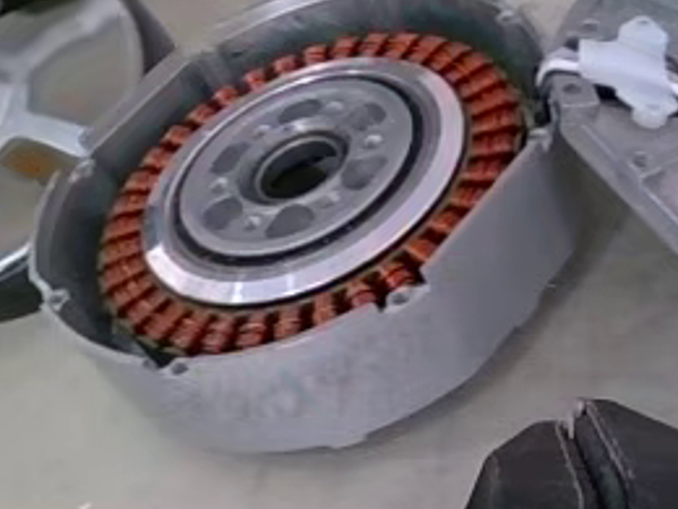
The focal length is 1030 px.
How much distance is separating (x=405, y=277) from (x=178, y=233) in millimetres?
45

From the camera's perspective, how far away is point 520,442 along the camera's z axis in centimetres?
8.5

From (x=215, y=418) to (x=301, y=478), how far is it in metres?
0.016

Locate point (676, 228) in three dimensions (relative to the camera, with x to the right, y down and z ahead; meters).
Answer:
(0.045, -0.004, 0.135)

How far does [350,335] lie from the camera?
0.483 ft

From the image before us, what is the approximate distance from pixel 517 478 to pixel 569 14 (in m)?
0.106

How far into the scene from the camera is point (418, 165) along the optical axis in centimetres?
16.6

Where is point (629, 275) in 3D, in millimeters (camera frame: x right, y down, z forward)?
(46, 3, 161)

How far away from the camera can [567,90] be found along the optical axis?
0.502 feet

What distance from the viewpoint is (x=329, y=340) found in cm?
14.7

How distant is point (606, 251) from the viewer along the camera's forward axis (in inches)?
6.55

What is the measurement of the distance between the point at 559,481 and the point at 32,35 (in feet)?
0.624

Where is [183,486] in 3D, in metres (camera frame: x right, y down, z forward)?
(-0.025, 0.038, 0.169)

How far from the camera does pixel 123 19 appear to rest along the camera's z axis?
0.229m

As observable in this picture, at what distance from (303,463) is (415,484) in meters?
0.020

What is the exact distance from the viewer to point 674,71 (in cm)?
15.4

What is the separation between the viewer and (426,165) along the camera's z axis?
6.46 inches

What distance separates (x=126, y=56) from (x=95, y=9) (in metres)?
0.015
